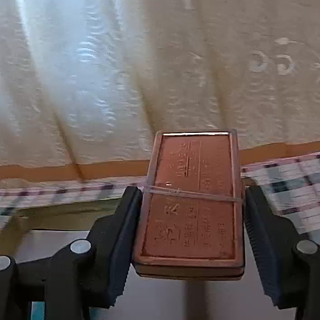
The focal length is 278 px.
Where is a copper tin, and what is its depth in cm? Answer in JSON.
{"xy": [190, 208], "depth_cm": 10.8}
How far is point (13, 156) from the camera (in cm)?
44.1
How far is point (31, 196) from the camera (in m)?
0.406
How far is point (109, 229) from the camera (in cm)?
8.8
